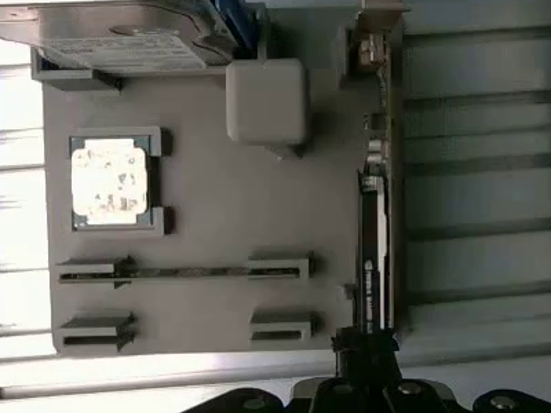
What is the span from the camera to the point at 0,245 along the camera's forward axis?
14.14 inches

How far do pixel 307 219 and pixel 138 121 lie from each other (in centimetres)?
11.8

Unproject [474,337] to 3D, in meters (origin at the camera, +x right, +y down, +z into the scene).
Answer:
(0.124, 0.082, 0.330)

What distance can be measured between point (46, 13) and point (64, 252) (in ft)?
0.586

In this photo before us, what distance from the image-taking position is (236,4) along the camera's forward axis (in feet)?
0.732

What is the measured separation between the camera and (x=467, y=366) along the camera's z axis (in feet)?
1.086

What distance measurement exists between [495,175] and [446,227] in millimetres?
44

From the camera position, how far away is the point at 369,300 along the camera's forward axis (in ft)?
0.884

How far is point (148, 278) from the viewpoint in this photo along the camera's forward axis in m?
0.318

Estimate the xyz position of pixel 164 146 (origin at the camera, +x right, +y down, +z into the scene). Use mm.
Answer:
(-65, -36, 331)

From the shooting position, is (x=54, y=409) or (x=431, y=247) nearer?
(x=431, y=247)

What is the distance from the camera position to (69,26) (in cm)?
22.1

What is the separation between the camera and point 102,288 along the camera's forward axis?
12.62 inches

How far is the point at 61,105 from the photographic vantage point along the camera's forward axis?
341 millimetres

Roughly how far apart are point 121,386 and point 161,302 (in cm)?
6.3

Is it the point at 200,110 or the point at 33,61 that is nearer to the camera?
the point at 33,61

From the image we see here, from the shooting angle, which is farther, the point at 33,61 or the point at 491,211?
the point at 491,211

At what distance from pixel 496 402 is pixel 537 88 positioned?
0.271 m

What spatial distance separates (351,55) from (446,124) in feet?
0.252

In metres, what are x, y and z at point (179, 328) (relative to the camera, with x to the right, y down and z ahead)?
(-0.057, 0.074, 0.341)

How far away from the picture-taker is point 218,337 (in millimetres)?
339

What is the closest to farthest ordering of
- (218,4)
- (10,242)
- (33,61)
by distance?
(218,4) < (33,61) < (10,242)

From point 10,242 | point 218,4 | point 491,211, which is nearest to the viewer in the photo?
point 218,4
